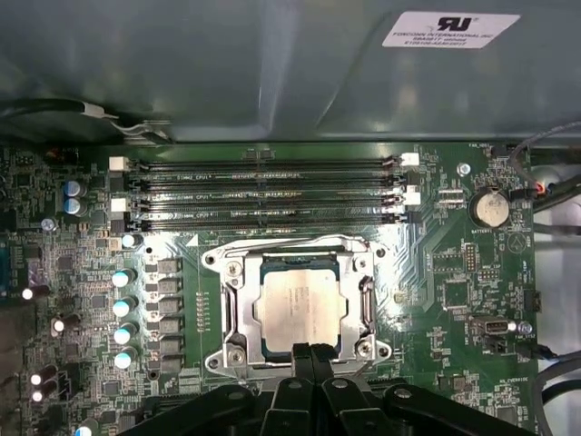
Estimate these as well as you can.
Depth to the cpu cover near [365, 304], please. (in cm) 19.6 cm
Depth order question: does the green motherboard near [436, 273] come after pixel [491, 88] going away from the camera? Yes
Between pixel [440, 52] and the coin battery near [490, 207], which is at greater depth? The coin battery near [490, 207]
